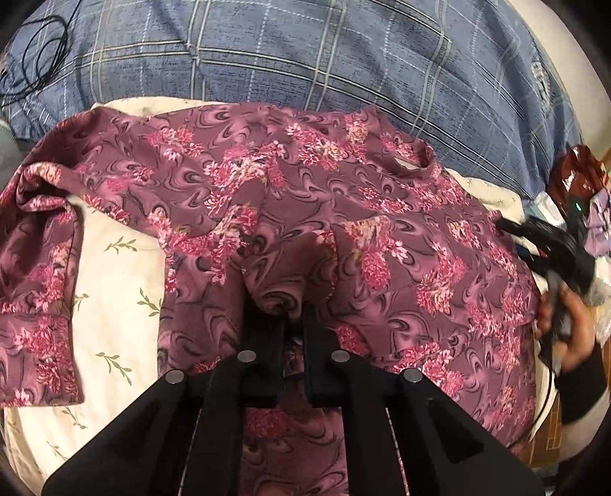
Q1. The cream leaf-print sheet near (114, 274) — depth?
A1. Around 0.109 m.

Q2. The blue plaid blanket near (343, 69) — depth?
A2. Around 0.207 m.

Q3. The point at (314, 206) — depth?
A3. Around 0.169 m.

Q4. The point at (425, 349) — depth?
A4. Around 0.125 m.

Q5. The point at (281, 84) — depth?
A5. Around 0.217 m.

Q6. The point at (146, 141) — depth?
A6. Around 0.158 m.

